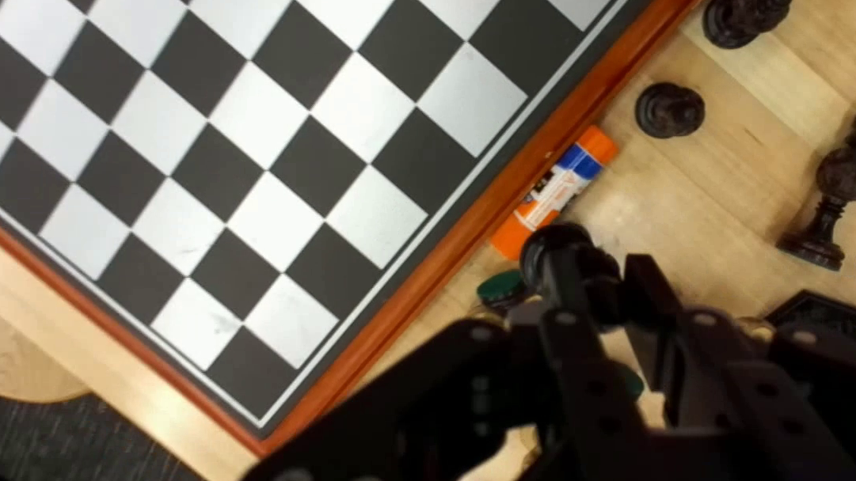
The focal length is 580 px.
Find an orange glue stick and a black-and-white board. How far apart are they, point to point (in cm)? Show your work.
Orange glue stick: pixel (558, 192), depth ≈ 29.3 cm
Black-and-white board: pixel (262, 137), depth ≈ 30.4 cm
Gap across the image ≈ 15.7 cm
Depth gap = 30.4 - 29.3 = 1.1 cm
Total distance = √(gap across the image² + depth gap²) = √(15.7² + 1.1²) = 15.7 cm
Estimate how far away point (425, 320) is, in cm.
33.5
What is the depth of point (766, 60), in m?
0.287
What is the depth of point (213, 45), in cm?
29.7
